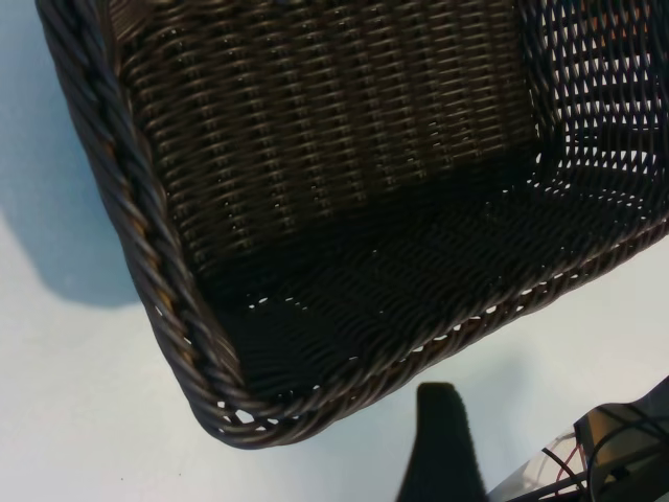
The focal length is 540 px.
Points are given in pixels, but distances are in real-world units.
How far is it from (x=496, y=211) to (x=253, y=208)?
0.454ft

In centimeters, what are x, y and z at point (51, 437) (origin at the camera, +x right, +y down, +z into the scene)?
(-12.6, 8.7, 23.8)

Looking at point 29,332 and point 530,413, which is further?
point 530,413

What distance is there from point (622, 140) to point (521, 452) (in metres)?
0.22

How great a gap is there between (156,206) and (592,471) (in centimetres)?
47.6

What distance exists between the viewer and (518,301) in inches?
9.31

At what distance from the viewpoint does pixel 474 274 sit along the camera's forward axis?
0.25 m

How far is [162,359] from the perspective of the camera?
0.26 m

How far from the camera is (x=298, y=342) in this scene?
22.7 centimetres

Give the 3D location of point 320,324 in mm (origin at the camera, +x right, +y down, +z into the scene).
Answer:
(-9, 38, 237)

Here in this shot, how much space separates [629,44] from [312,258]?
0.21 metres

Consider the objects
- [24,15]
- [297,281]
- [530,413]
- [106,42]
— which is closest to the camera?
[106,42]

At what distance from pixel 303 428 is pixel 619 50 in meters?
0.27

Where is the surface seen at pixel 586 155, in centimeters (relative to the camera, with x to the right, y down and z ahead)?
(14.4, -4.9, 32.0)

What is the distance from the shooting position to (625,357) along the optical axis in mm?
425

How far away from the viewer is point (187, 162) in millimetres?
240

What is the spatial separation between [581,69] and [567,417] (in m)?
0.24

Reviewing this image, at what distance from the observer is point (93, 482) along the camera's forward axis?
0.25 metres

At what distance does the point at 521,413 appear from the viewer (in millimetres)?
372

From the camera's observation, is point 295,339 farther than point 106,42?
Yes

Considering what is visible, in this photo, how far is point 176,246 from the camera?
17.2 cm

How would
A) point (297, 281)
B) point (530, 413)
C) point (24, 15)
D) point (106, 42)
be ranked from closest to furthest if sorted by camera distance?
1. point (106, 42)
2. point (24, 15)
3. point (297, 281)
4. point (530, 413)
